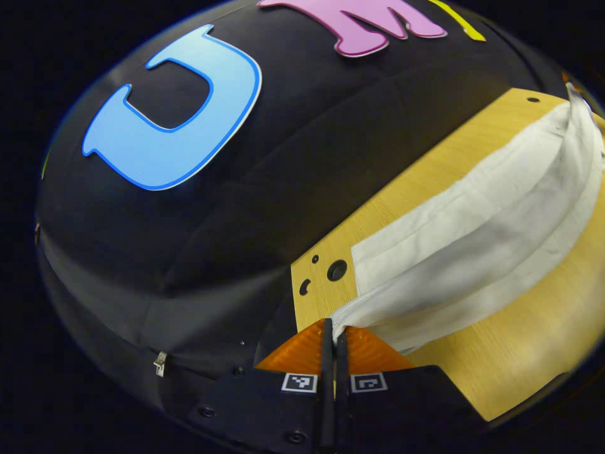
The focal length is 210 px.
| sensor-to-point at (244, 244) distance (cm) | 44.3 |
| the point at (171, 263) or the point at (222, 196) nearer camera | point at (222, 196) |
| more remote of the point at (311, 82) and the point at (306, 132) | point at (306, 132) |
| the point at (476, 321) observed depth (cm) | 16.0 |
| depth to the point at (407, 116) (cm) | 30.5 |
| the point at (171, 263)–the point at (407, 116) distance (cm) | 63.2 |
